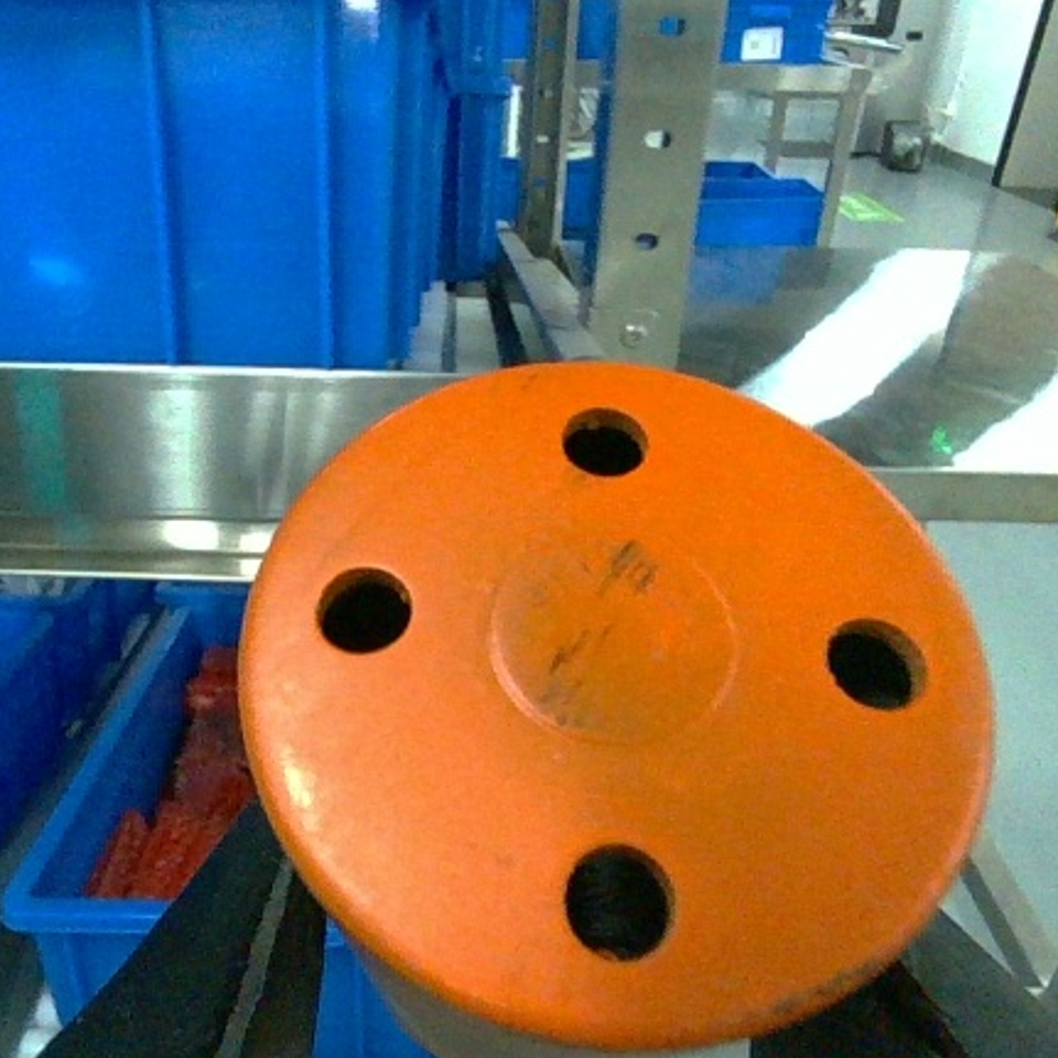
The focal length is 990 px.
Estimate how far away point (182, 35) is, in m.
0.364
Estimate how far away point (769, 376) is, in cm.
80.4
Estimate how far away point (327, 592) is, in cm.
6.7
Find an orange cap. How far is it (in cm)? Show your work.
Pixel: (617, 695)
Edges: (275, 540), (951, 878)
Size in the image = √((951 − 275)² + (878 − 540)²) = 756 px
Actual size ≈ 5.1 cm
Distance = focal length × actual size / size in the image = 990 × 5.1 / 756 = 6.7 cm
